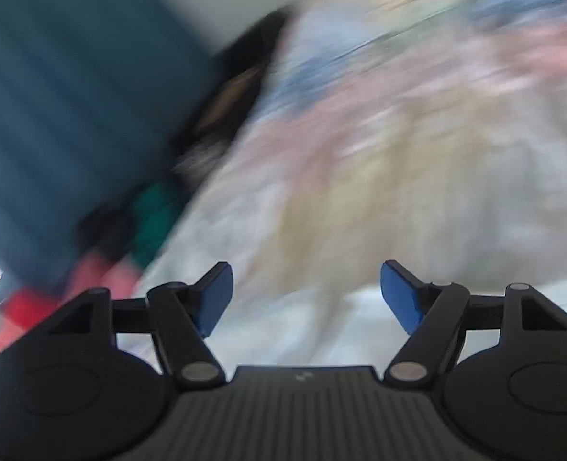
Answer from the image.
What's the depth to the pastel sheet at (467,156)? I need it in mm.
About 321 mm

For the log: distance between the pastel sheet at (467,156) and the garment at (348,324)? I need it in mm.
About 204 mm

What's nearer the camera in this picture, the garment at (348,324) or the point at (161,245)?
The garment at (348,324)

Depth to the point at (81,325), please. I need it in mm.
About 81 mm

So how far away from us is the point at (562,46) in this picture? I need it in mm.
About 264 mm

Depth reading at the point at (157,182)? I need it in mm.
About 1210 mm

In this image, which is closer: the point at (512,197) or the point at (428,188)?
The point at (512,197)

